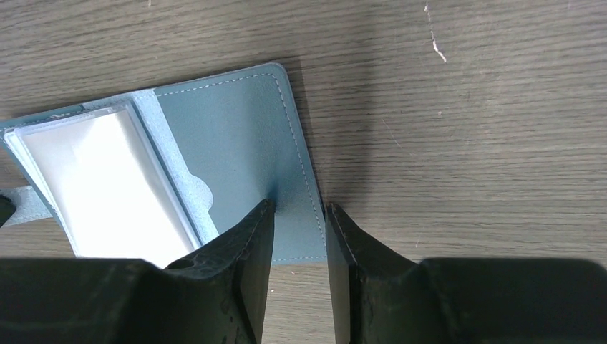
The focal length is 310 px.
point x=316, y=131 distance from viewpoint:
0.133m
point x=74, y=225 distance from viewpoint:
0.162m
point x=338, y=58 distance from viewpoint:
0.116m
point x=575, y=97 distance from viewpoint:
0.106m
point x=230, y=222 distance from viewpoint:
0.164m
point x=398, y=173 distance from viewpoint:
0.134m
